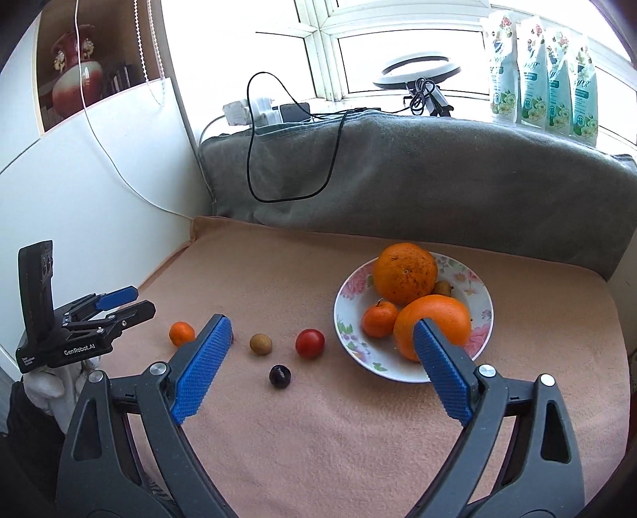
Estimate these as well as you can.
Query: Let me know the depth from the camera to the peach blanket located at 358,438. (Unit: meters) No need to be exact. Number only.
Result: 0.17
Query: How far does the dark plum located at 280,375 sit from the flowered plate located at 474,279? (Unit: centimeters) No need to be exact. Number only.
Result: 25
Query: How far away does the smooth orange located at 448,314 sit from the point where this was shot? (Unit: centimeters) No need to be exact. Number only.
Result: 19
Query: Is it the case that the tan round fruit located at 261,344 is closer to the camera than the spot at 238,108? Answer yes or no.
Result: Yes
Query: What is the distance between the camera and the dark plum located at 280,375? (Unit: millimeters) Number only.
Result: 223
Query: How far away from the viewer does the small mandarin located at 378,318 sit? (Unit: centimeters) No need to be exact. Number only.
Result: 24
